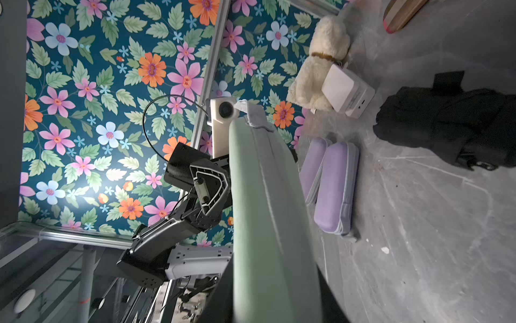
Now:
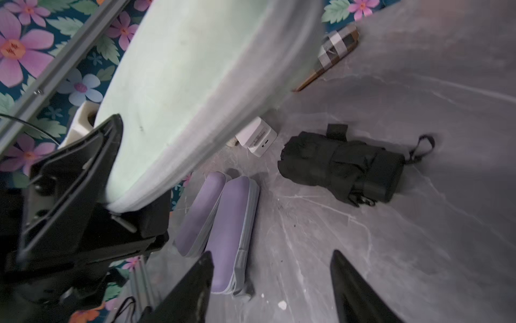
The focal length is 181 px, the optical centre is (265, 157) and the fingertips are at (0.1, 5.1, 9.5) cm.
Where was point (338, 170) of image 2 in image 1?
[443, 132]
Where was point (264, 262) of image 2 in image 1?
[367, 214]
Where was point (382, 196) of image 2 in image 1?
[500, 160]
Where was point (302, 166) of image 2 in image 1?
[400, 129]
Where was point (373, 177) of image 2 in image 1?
[490, 138]
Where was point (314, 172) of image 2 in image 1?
[414, 135]
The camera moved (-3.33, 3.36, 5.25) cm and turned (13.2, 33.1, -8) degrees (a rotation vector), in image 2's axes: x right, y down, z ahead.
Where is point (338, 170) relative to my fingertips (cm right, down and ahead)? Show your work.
In image 1: (443, 132)
Lens distortion: small
Corrected for the turn = (443, 132) rotated by (-13.2, -33.1, 8) degrees = (301, 188)
Disparity in x = 301 − 338 = -37 px
Pixels from centre = 301 − 265 = 36 px
Depth = (focal length × move right − pixels from centre × move ahead) ÷ disparity = (181 × (-3.33) − 36 × 5.25) ÷ (-37) = (-602.73 − 189) ÷ (-37) = -791.73 ÷ (-37) = 21.4 cm
Right of the camera = (x − centre x) × depth ÷ focal length = (338 − 265) × 21.4 ÷ 181 = 8.6 cm
Down from the camera = (y − centre y) × depth ÷ focal length = (170 − 157) × 21.4 ÷ 181 = 1.5 cm
Offset = (right, down, depth) − fingertips = (8.6, 1.5, 21.4) − (0.1, 5.1, 9.5) = (8.5, -3.6, 11.9) cm
Between the fingers? no
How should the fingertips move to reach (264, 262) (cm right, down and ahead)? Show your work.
In image 1: (367, 214)
Lens distortion: small
Corrected for the turn = (367, 214) rotated by (-13.2, -33.1, 8) degrees = (246, 261)
Disparity in x = 246 − 264 = -18 px
Pixels from centre = 246 − 265 = -19 px
Depth = (focal length × move right − pixels from centre × move ahead) ÷ disparity = (181 × (-3.33) − (-19) × 5.25) ÷ (-18) = (-602.73 − (-99.75)) ÷ (-18) = -502.98 ÷ (-18) = 27.9 cm
Right of the camera ≈ -0.2 cm
Down from the camera ≈ 15.1 cm
Offset = (right, down, depth) − fingertips = (-0.2, 15.1, 27.9) − (0.1, 5.1, 9.5) = (-0.3, 10.0, 18.4) cm
Between the fingers? no
